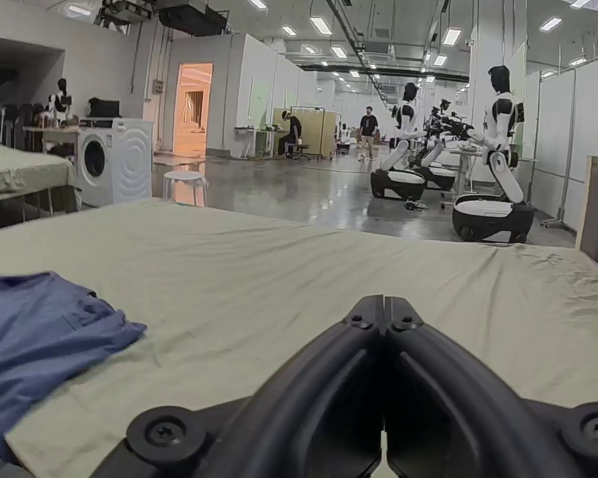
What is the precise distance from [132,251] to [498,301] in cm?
97.6

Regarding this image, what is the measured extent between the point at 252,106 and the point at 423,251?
768.6 centimetres

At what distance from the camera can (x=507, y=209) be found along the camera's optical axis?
219.7 cm

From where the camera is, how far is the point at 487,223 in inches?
88.90

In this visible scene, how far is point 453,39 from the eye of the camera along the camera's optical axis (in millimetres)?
5856

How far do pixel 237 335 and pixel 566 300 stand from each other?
74.8cm

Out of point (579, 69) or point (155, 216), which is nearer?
point (155, 216)

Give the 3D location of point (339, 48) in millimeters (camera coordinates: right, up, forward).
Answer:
(891, 5113, 7435)

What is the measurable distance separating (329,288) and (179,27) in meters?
8.024

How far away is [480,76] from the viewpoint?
4.834m

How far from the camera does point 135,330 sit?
50.8 centimetres

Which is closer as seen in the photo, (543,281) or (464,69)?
(543,281)

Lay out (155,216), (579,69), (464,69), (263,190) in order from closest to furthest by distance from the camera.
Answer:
(155,216)
(579,69)
(263,190)
(464,69)

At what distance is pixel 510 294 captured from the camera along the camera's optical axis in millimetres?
660

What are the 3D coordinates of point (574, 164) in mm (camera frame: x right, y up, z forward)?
(2805, 646, 2328)

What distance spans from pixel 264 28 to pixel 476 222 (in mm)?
8464

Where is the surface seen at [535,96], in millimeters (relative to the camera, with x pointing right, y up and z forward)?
(3235, 1883, 3174)

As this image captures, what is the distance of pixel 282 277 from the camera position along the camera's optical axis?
0.804m

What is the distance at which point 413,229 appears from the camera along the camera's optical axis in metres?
2.851

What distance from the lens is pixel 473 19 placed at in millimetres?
4790

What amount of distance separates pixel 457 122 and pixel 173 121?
7.639 m

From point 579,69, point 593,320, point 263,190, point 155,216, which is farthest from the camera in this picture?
point 263,190
